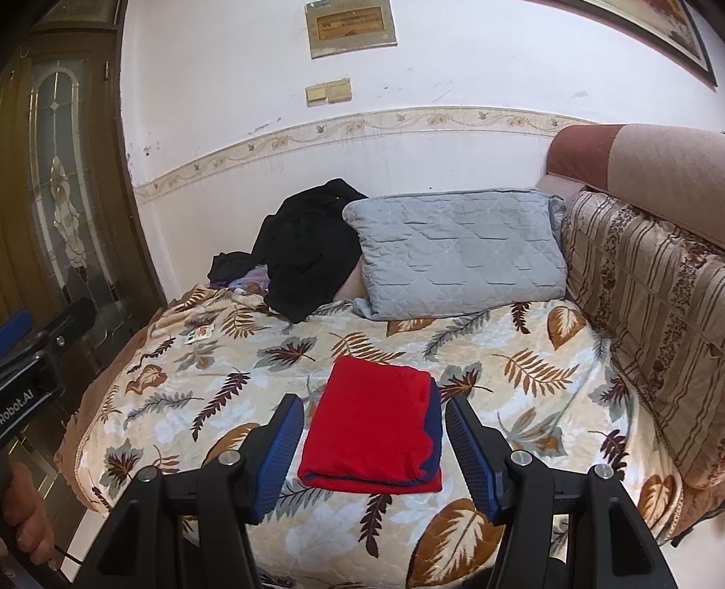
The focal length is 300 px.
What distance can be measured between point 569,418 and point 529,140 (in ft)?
3.29

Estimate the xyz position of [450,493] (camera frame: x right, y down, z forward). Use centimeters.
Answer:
(12.0, 27.2, 33.0)

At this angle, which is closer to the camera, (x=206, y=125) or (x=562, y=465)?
(x=562, y=465)

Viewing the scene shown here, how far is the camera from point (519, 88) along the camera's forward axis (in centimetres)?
81.7

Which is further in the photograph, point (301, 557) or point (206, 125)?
point (206, 125)

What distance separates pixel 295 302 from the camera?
34.19 inches

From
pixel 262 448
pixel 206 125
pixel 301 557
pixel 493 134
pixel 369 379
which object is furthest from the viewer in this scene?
pixel 206 125

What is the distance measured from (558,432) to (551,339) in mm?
276

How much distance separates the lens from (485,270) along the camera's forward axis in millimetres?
719

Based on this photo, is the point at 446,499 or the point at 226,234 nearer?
the point at 446,499

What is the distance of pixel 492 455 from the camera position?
0.08 meters

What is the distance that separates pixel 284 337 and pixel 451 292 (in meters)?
0.45

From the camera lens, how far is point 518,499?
0.187 ft

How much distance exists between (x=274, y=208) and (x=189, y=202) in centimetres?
46.8

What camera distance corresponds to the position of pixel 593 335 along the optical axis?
552 mm

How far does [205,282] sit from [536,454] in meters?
1.54

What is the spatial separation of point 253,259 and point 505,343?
95.8 cm

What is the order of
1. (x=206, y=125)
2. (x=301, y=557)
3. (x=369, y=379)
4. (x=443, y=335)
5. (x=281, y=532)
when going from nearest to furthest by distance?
(x=301, y=557), (x=281, y=532), (x=369, y=379), (x=443, y=335), (x=206, y=125)

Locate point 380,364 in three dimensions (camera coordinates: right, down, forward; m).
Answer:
(0.035, 0.136, 0.572)

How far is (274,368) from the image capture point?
2.137ft

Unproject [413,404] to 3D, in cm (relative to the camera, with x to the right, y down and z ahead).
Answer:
(8.2, 17.6, 45.2)

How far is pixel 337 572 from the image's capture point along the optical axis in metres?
0.26

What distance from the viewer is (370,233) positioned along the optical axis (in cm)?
79.3
